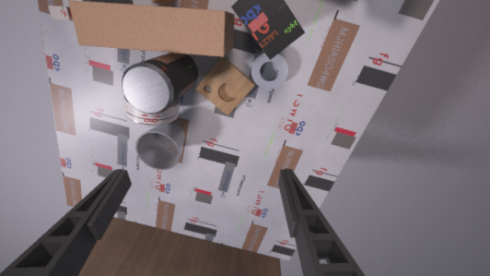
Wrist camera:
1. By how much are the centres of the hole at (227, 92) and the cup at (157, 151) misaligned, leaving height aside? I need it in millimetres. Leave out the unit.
154
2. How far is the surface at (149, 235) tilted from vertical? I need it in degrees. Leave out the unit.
0
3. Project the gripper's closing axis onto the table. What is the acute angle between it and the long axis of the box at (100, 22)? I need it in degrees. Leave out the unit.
3
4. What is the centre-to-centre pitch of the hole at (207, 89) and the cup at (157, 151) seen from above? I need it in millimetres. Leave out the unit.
132
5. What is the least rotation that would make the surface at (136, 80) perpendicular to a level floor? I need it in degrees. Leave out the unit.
90
